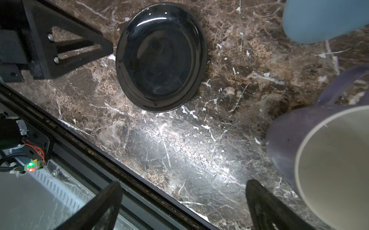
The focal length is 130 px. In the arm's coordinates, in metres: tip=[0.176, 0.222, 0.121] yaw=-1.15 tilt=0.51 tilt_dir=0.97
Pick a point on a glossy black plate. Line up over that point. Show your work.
Glossy black plate: at (162, 57)
Where the gripper would land: (203, 145)
Gap right in the image ≈ -0.065 m
Gap up in the image ≈ 0.131 m
Image right, in the arm's axes = (cos(yaw), sin(yaw)) = (cos(-1.15), sin(-1.15)) = (0.408, -0.913)
Image up, in the arm's axes = (-sin(yaw), cos(yaw)) = (0.913, 0.408)
Move = gap right * image right + gap up * image up = -0.065 * (0.408, -0.913) + 0.131 * (0.913, 0.408) = (0.093, 0.113) m
New position = tip + move = (0.176, 0.222) + (0.093, 0.113) = (0.269, 0.335) m
Length of the move = sqrt(0.093^2 + 0.113^2) = 0.146 m
Lined up already (within 0.02 m)? 0.146 >= 0.02, so no
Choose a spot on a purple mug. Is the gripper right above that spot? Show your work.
Purple mug: at (319, 149)
Where the gripper would land: (203, 145)
Gap right in the image ≈ 0.147 m
Gap up in the image ≈ 0.007 m (measured in the arm's xy plane; from this camera angle, the point appears below the landing spot)
Image right, in the arm's axes = (cos(yaw), sin(yaw)) = (cos(-1.15), sin(-1.15)) = (0.408, -0.913)
Image up, in the arm's axes = (-sin(yaw), cos(yaw)) = (0.913, 0.408)
Move = gap right * image right + gap up * image up = 0.147 * (0.408, -0.913) + 0.007 * (0.913, 0.408) = (0.066, -0.131) m
New position = tip + move = (0.176, 0.222) + (0.066, -0.131) = (0.242, 0.091) m
Length of the move = sqrt(0.066^2 + (-0.131)^2) = 0.147 m
Lined up (within 0.02 m)? 0.147 >= 0.02, so no
